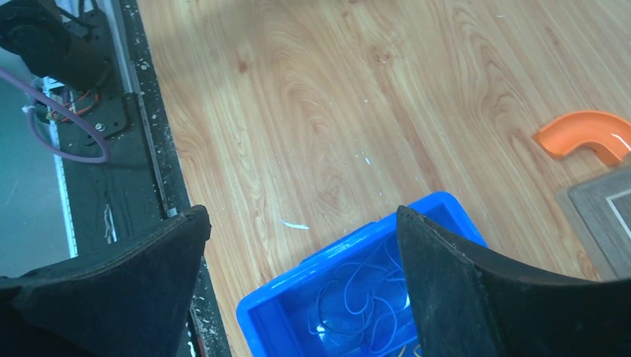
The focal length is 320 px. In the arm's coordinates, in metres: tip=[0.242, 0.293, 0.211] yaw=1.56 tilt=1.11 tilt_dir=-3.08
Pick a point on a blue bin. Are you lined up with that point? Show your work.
Blue bin: pixel (330, 312)
Spot straight below the gripper: (336, 235)
Gap right in the picture ≈ -0.008 m
Gap up in the picture ≈ -0.077 m
Picture right, in the arm's axes = (cos(yaw), sin(yaw)) = (cos(1.56), sin(1.56)) = (0.011, 1.000)
Picture up, in the arm's axes = (-sin(yaw), cos(yaw)) = (-1.000, 0.011)
Move = gap right × picture right + gap up × picture up = -0.008 × (0.011, 1.000) + (-0.077) × (-1.000, 0.011) = (0.077, -0.009) m
Target = tip + move = (0.242, 0.293) + (0.077, -0.009) = (0.319, 0.284) m
Length of the move = √(0.077² + (-0.009)²) = 0.078 m
Lined up (within 0.02 m)? 0.078 ≥ 0.02, so no
